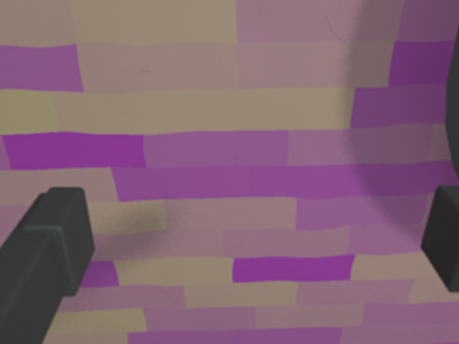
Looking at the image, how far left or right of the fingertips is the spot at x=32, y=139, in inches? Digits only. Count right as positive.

-4

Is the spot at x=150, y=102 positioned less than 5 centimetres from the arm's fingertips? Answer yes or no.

No.

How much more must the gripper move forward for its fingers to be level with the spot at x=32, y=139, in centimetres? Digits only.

7

